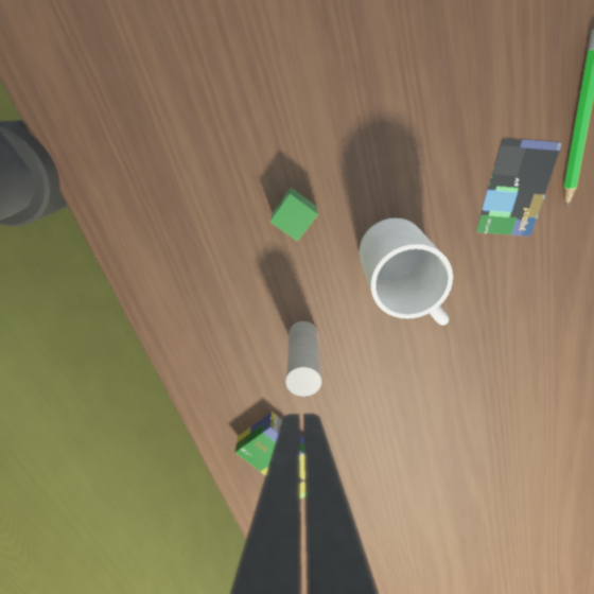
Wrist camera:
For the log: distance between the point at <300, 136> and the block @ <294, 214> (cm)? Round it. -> 7
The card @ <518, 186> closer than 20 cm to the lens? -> No
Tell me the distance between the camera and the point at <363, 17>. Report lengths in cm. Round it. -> 32
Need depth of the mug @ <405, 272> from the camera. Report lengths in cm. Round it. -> 41
